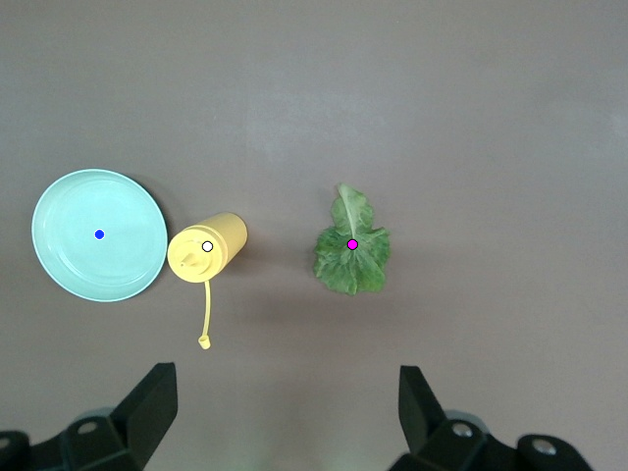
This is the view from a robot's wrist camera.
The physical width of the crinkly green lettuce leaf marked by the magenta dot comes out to 110 millimetres.
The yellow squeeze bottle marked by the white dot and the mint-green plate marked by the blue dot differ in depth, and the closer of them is the yellow squeeze bottle.
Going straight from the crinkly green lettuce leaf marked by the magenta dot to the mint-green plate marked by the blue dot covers 383 millimetres.
